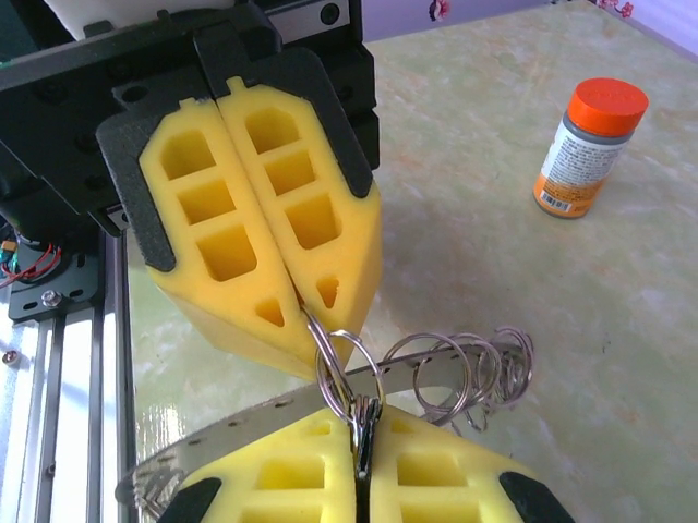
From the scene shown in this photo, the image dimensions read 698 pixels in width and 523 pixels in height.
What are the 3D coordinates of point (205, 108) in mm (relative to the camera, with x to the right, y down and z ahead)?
(-33, -35, 95)

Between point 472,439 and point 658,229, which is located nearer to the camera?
point 472,439

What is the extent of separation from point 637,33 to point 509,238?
453 millimetres

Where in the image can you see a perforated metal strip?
(436, 353)

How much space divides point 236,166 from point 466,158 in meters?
0.386

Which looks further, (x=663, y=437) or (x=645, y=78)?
(x=645, y=78)

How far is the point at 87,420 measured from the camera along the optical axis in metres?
0.291

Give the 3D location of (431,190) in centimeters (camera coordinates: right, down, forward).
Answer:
(7.7, -7.0, 41.3)

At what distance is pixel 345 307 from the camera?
0.088 meters

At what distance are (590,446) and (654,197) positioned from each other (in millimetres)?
258

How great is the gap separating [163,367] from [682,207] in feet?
1.542

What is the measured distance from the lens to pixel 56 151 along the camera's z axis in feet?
0.354

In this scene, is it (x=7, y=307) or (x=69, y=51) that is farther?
(x=7, y=307)

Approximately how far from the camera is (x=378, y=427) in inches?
3.17

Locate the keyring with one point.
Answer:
(347,374)

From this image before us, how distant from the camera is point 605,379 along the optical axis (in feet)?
0.968

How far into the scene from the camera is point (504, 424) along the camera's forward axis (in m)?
0.279

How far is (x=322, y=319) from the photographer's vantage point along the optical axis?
86 mm

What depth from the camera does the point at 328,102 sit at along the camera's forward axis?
9.7 centimetres

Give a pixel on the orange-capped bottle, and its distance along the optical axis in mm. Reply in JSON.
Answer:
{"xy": [589, 147], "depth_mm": 323}
